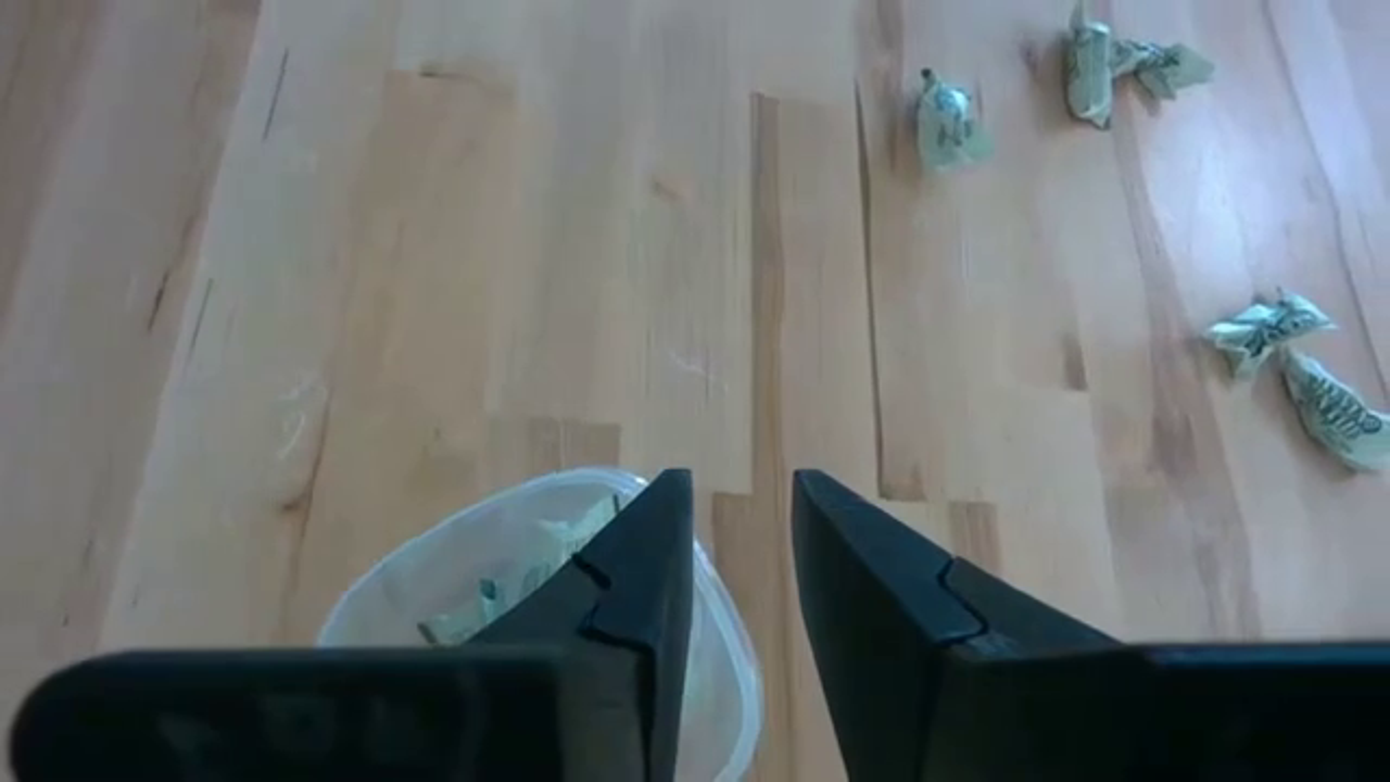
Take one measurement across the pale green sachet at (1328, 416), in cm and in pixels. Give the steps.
Actual size ≈ 2.2 cm
Edges: (1312, 437), (1350, 390)
Size in the image = √((1350 − 1312)² + (437 − 390)²) = 60 px
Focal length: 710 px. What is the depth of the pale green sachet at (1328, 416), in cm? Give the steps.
Distance from the camera = focal length × actual size ÷ size in the image = 710 × 2.2 ÷ 60 = 26.0 cm
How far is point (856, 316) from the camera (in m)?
0.254
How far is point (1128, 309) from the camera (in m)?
0.279
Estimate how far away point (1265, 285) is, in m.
0.296
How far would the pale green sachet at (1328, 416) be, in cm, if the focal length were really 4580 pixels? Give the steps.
Distance from the camera = focal length × actual size ÷ size in the image = 4580 × 2.2 ÷ 60 = 167.9 cm
